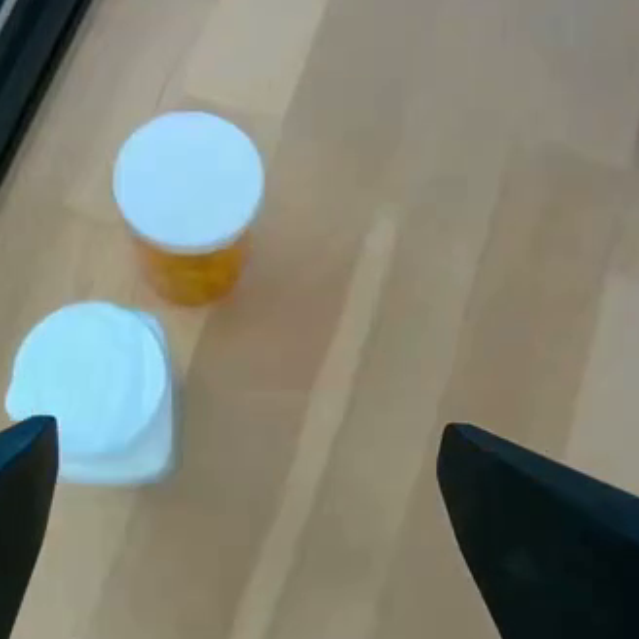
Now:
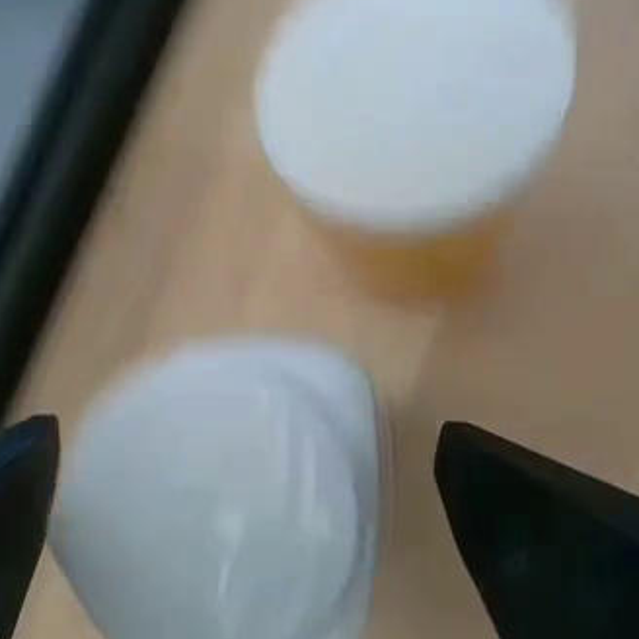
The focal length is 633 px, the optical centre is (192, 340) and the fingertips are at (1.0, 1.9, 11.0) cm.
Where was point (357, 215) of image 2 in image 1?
[170, 242]
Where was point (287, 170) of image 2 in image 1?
[127, 215]
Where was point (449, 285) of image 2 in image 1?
[212, 296]
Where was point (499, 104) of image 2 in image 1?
[231, 193]
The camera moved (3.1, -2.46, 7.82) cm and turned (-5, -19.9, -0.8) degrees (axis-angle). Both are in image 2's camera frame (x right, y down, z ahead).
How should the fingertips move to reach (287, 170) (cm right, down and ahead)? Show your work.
In image 1: (127, 215)
Lens distortion: small
Corrected for the turn = (127, 215) rotated by (5, 19.9, 0.8) degrees = (354, 152)
Parallax in x = 354 - 287 = 67 px
Pixels from centre = 354 - 192 = 162 px
Depth = (focal length × move right - pixels from centre × move ahead) / parallax = (633 × 3.1 - 162 × 7.82) / 67 = (1962.3 - 1266.84) / 67 = 695.46 / 67 = 10.4 cm
Right of the camera = (x - centre x) × depth / focal length = (287 - 192) × 10.4 / 633 = 1.6 cm
Down from the camera = (y - centre y) × depth / focal length = (170 - 340) × 10.4 / 633 = -2.8 cm
From the fingertips = (right, down, depth) - fingertips = (1.6, -2.8, 10.4) - (1.0, 1.9, 11.0) = (0.6, -4.7, -0.6) cm
Between the fingers? no
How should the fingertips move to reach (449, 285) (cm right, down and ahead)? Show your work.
In image 1: (212, 296)
Lens distortion: small
Corrected for the turn = (212, 296) rotated by (5, 19.9, 0.8) degrees = (447, 236)
Parallax in y = 236 - 285 = -49 px
Pixels from centre = 236 - 340 = -104 px
Depth = (focal length × move down - pixels from centre × move ahead) / parallax = (633 × (-2.46) - (-104) × 7.82) / (-49) = (-1557.18 - (-813.28)) / (-49) = -743.9 / (-49) = 15.2 cm
Right of the camera = (x - centre x) × depth / focal length = (449 - 192) × 15.2 / 633 = 6.2 cm
Down from the camera = (y - centre y) × depth / focal length = (285 - 340) × 15.2 / 633 = -1.3 cm
From the fingertips = (right, down, depth) - fingertips = (6.2, -1.3, 15.2) - (1.0, 1.9, 11.0) = (5.2, -3.2, 4.2) cm
Between the fingers? no
